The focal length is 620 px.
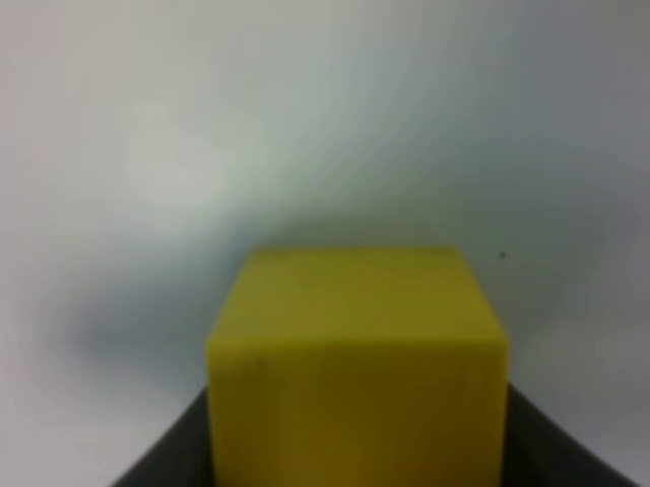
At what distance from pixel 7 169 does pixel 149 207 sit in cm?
3.0

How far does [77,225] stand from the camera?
139mm

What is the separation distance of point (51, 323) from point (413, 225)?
0.285 feet

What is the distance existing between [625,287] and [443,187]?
49 mm

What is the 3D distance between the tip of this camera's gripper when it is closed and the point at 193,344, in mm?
44

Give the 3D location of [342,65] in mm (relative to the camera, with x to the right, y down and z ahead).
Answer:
(3, -37, 129)

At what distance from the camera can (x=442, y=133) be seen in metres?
0.133

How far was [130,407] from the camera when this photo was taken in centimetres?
10.7

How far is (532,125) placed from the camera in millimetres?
133

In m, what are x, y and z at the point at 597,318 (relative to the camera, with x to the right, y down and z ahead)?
(0.063, 0.017, 0.147)

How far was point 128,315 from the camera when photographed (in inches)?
5.71

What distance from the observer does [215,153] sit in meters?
0.135

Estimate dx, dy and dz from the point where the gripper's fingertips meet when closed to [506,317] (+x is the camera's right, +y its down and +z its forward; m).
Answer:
(0.040, -0.013, 0.026)

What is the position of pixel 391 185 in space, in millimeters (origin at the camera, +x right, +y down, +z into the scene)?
(14, -13, 136)

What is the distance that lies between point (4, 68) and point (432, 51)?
88 mm

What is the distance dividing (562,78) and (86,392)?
13.0cm

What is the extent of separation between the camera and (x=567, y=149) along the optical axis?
0.135 m

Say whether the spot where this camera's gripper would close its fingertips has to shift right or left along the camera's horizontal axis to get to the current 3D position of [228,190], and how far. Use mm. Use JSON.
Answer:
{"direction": "left", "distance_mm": 24}

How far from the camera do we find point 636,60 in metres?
0.130

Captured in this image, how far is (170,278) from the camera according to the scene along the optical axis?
0.143 meters
